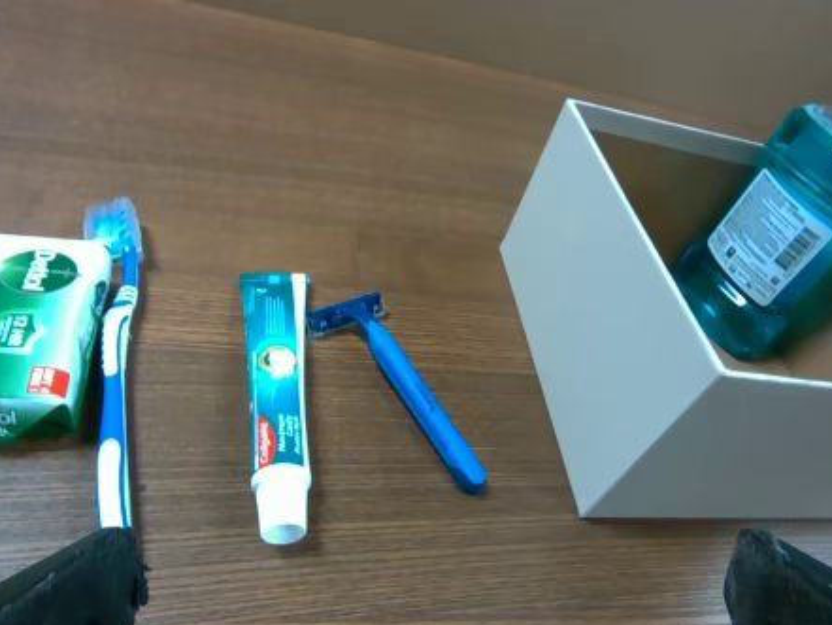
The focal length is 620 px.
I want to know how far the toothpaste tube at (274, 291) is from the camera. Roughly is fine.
Roughly 29 cm.
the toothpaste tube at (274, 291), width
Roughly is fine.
Around 2 cm across.
